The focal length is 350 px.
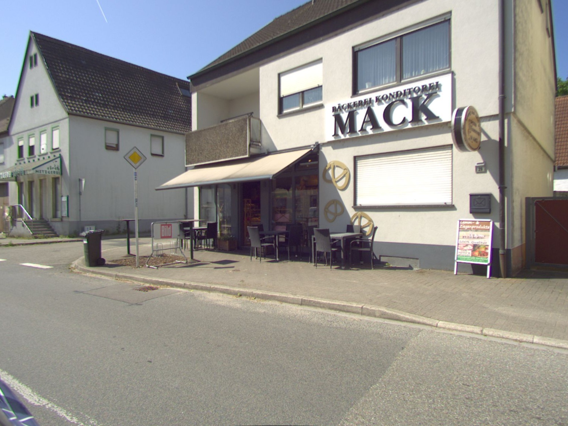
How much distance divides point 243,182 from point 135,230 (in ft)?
52.5

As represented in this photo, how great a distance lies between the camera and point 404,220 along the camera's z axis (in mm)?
8355

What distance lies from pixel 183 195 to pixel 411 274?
20528 millimetres

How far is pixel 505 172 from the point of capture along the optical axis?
6915 mm

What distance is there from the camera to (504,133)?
270 inches

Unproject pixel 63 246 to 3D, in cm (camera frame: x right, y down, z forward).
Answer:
(-1042, 156, 1654)

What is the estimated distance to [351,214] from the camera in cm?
925

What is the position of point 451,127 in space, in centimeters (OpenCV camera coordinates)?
(359, -177, 766)

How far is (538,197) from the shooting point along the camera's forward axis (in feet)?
25.2

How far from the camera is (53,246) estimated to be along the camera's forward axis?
17184 millimetres

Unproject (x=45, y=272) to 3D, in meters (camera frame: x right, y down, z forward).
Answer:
(-6.36, 1.55, 9.34)

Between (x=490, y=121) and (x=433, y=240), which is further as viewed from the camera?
(x=433, y=240)

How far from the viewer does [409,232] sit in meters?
8.26

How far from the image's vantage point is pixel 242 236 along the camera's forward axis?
12262mm

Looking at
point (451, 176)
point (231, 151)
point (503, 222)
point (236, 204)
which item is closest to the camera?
point (503, 222)

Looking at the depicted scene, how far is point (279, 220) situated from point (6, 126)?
103 ft

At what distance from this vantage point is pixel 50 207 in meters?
21.1

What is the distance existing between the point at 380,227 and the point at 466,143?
2.95m

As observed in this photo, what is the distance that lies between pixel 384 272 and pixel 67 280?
7.42 m

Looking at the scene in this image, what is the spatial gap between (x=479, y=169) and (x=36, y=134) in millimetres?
25142

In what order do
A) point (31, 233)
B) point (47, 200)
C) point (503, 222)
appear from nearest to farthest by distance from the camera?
point (503, 222) → point (31, 233) → point (47, 200)

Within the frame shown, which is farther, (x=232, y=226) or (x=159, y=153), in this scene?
(x=159, y=153)

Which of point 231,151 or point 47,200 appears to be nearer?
point 231,151
